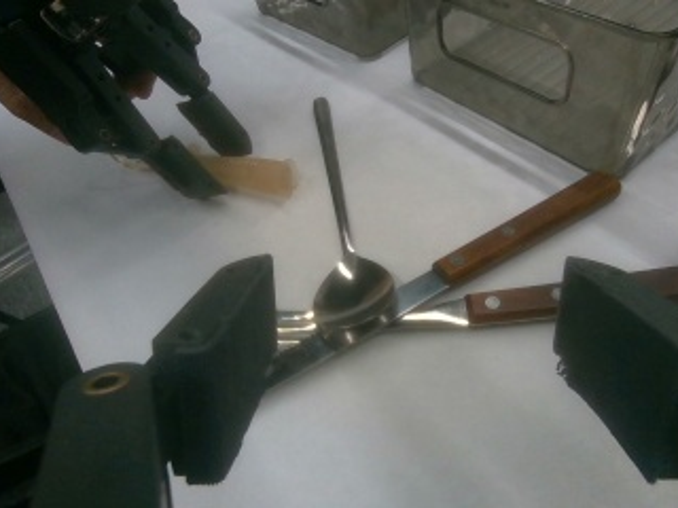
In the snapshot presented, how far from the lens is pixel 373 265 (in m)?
0.202

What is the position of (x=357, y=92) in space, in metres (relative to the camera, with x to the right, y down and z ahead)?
(0.013, -0.108, 0.307)

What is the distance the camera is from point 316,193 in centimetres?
25.6

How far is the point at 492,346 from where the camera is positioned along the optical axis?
0.181 m

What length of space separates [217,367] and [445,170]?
0.202m

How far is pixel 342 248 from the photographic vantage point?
22.8 cm

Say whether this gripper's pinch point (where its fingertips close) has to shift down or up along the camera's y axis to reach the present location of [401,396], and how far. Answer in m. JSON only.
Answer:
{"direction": "down", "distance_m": 0.049}

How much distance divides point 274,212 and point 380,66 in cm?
14.2

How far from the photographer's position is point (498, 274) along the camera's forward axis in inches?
7.89

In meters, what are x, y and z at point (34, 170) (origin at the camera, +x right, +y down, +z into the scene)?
(-0.203, -0.056, 0.324)

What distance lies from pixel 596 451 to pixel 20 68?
26.0 centimetres

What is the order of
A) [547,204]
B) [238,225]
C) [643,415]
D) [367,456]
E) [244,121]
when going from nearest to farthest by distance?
[643,415] → [367,456] → [547,204] → [238,225] → [244,121]

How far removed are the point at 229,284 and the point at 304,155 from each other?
20.1 cm

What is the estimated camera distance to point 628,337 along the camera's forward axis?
7.2 cm

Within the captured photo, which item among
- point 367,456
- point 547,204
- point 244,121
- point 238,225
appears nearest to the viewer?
point 367,456

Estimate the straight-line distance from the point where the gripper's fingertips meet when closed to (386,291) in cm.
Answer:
7.3

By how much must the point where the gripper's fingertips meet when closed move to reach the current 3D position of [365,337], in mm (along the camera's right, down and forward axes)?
(-7, 27, 76)

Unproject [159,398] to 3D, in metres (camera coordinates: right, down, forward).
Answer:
(-0.025, 0.021, 0.068)

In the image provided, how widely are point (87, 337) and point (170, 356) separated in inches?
7.42

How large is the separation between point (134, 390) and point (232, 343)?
0.052ft

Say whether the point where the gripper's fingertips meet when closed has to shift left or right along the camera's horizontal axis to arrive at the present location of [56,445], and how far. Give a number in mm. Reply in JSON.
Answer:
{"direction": "left", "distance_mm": 50}

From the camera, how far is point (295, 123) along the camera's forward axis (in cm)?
29.9

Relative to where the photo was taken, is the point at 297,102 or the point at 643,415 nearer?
the point at 643,415

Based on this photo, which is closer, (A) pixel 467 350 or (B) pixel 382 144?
(A) pixel 467 350

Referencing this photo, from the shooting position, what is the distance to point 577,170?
22.7cm

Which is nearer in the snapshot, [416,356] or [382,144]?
[416,356]

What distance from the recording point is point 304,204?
0.828 ft
